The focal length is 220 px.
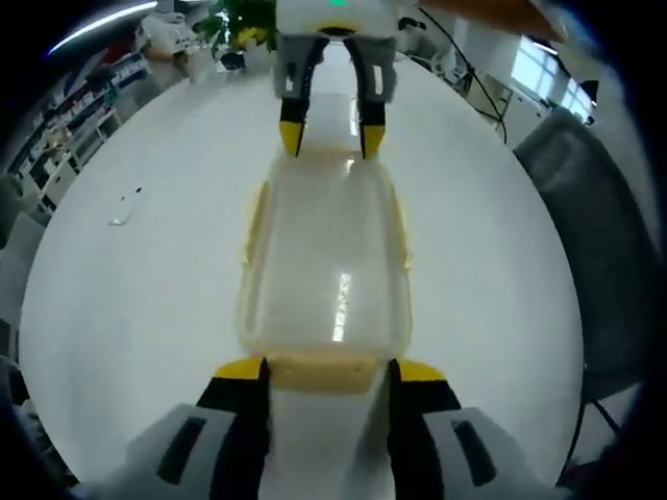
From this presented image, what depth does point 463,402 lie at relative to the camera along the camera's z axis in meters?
0.105

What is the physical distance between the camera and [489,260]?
0.515ft

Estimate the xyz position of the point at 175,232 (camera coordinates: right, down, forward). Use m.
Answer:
(-0.144, -0.024, 0.168)

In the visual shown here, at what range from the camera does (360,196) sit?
0.598 feet

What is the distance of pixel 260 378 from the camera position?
8.5 centimetres

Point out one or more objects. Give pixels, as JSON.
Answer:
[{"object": "clear plastic container", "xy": [325, 250]}, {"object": "green plant", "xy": [235, 21]}, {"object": "grey chair", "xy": [594, 208]}, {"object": "round white table", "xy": [125, 313]}]

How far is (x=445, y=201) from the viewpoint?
18.8 centimetres

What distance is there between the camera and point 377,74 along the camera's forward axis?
12.5cm

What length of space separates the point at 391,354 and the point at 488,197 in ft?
0.675

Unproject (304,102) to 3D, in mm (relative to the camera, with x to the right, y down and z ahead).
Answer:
(-21, -132, 151)

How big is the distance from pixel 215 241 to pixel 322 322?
0.358 ft

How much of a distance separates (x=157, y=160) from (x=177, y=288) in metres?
0.244

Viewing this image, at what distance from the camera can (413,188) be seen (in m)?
0.195

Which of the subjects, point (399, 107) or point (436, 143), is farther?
point (399, 107)

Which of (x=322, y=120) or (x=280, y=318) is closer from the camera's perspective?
(x=280, y=318)

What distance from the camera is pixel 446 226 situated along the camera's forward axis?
173mm

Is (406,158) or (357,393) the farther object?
(406,158)

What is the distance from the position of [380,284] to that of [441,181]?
5.64 inches
